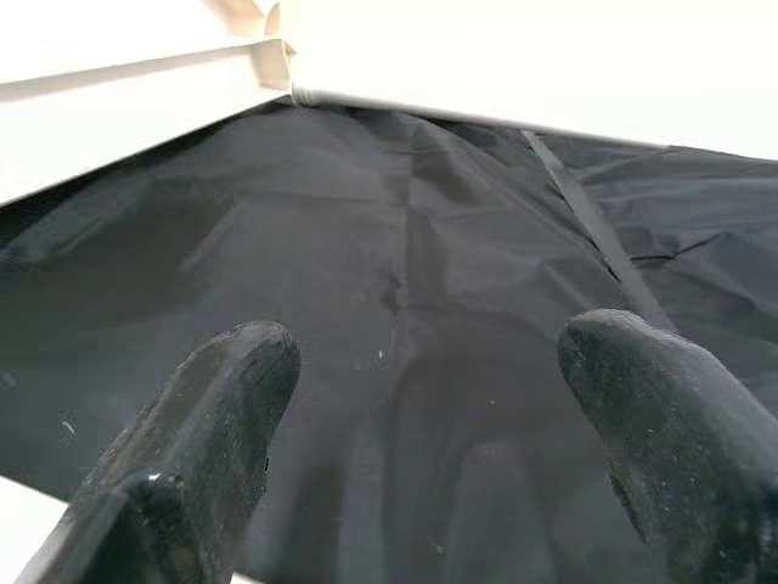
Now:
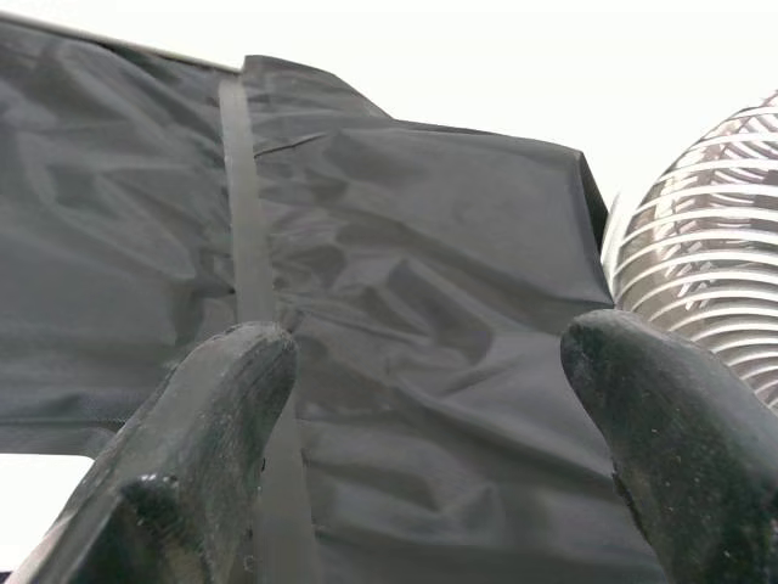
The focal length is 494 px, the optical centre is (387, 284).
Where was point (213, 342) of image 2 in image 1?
on the gripper
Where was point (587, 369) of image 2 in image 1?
on the gripper
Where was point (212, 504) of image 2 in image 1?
on the gripper
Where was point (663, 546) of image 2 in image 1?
on the gripper
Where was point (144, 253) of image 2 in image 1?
hidden
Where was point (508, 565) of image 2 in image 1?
out of view
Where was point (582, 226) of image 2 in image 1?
out of view
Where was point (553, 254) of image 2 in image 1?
out of view
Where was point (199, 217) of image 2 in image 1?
hidden
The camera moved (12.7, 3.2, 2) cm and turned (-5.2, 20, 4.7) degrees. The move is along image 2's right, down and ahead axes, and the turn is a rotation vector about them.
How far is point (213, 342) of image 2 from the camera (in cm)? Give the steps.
In image 1: it moves with the camera, so can't triangulate
Depth by eye ≈ 8.3 cm
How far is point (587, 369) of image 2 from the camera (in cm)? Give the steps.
In image 1: it moves with the camera, so can't triangulate
Depth by eye ≈ 9.3 cm
